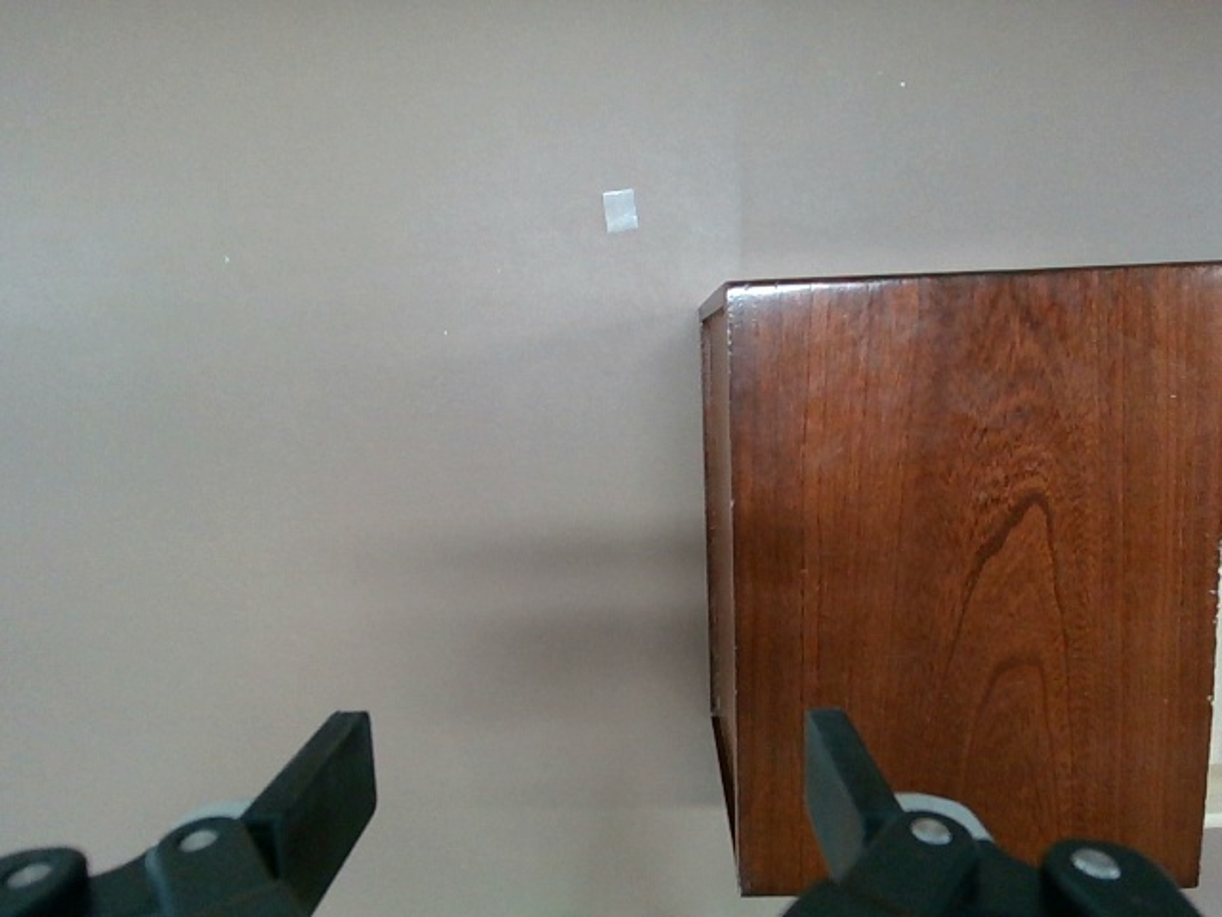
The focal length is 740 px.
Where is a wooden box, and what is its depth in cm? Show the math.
Position in the image: (965, 495)
Edge pixels: (960, 273), (973, 806)
Apparent size = sqrt((973 - 960)^2 + (806 - 273)^2) = 533 px
Real size ≈ 28.9 cm
Depth = focal length * real size / apparent size = 740 * 28.9 / 533 = 40.1 cm
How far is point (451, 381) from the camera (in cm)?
59.0
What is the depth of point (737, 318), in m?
0.372
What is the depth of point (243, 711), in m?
0.638
